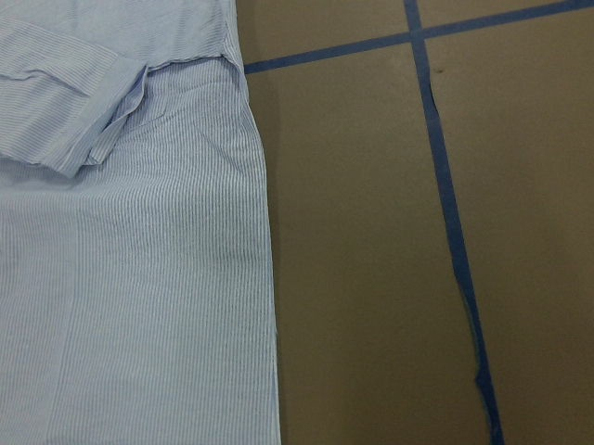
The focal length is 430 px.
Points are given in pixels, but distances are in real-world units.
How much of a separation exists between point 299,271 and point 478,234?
12.0cm

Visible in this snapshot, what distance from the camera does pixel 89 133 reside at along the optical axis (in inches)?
13.69

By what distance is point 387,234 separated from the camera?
0.954 ft

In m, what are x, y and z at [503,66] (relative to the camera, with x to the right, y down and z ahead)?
(0.150, -0.113, 0.313)

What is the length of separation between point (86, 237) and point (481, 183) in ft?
0.956

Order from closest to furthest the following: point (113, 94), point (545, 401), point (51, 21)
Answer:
point (545, 401), point (113, 94), point (51, 21)

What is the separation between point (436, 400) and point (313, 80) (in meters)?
0.246

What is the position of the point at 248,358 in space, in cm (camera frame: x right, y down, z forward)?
(-3.3, 9.0, 28.2)

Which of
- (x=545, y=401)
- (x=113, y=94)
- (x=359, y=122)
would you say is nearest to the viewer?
(x=545, y=401)

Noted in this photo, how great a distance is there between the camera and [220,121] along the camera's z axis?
0.343m

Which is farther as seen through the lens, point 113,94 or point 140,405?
point 113,94

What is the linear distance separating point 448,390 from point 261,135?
22.1 centimetres

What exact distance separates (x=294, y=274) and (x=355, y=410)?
93mm

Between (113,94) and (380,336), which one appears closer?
(380,336)

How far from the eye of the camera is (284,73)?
1.149 ft

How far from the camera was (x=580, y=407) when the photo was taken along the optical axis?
0.779ft

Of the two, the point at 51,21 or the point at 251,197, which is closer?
the point at 251,197

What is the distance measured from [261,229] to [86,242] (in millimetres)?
138

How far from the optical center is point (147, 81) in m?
0.375

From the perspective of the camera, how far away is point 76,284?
32.2cm

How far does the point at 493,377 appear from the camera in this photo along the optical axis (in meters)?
0.251

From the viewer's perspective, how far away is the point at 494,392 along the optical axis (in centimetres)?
24.8

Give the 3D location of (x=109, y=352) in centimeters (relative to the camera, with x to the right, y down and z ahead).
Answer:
(-13.3, 9.3, 30.2)
